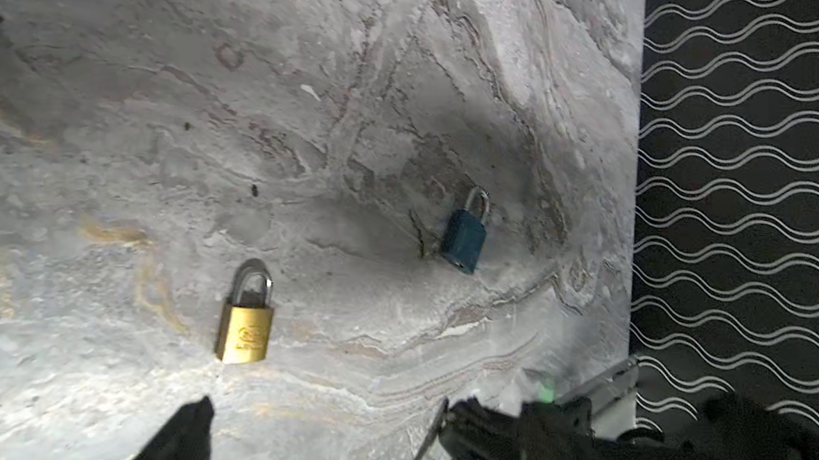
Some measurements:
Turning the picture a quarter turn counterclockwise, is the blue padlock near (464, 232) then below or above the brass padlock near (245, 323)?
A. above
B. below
A.
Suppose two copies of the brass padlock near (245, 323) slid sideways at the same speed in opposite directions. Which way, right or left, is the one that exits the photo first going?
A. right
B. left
B.
